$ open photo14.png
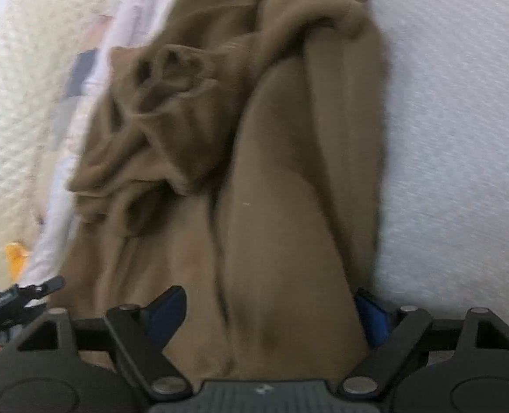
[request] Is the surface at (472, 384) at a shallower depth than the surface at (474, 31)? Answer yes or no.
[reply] yes
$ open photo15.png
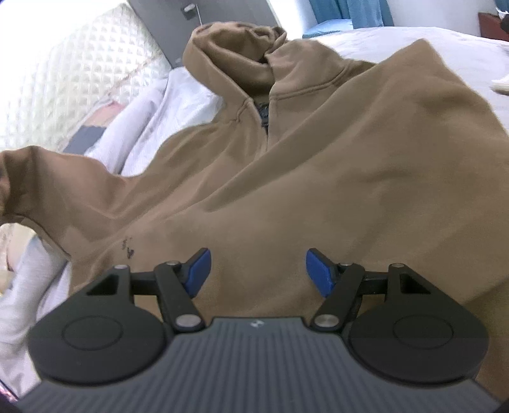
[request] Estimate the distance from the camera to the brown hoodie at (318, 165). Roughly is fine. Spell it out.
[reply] nineteen centimetres
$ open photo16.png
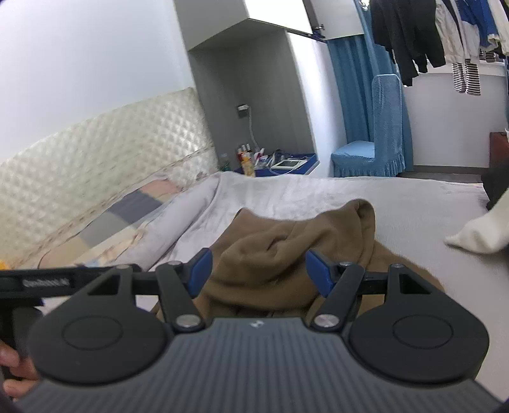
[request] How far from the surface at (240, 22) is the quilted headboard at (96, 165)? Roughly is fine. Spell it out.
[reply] one hundred four centimetres
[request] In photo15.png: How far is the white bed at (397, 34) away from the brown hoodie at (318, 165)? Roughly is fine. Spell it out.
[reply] fifty centimetres
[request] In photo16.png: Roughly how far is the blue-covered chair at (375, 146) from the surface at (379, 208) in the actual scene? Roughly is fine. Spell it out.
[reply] one hundred seven centimetres
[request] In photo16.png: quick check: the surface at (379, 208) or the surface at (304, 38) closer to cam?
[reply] the surface at (379, 208)
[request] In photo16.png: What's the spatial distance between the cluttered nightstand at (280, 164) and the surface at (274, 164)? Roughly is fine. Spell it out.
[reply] five centimetres
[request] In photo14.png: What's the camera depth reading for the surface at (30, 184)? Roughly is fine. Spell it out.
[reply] ninety-five centimetres
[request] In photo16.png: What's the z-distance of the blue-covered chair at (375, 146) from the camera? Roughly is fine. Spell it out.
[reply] one hundred forty-seven centimetres
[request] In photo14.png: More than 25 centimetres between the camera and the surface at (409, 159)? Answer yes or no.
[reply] no
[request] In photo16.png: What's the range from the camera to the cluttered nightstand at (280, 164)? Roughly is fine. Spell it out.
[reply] one hundred fifty-six centimetres
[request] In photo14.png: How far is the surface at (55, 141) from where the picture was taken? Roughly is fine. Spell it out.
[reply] ninety-nine centimetres
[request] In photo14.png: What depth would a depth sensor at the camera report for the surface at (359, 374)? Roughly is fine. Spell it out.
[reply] six centimetres
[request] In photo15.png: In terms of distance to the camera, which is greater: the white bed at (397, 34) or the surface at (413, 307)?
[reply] the white bed at (397, 34)
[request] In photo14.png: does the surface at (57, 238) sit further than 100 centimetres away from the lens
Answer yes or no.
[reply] no
